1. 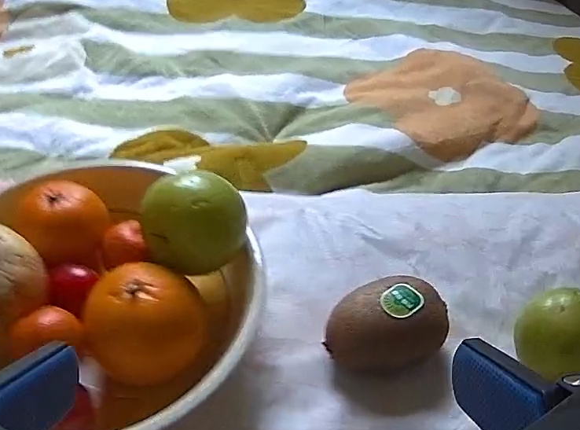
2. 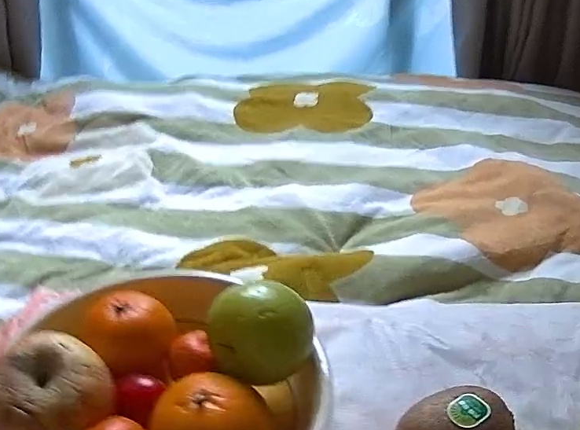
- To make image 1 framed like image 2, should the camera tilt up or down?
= up
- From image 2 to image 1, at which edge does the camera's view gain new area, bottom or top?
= bottom
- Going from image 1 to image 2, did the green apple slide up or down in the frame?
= down
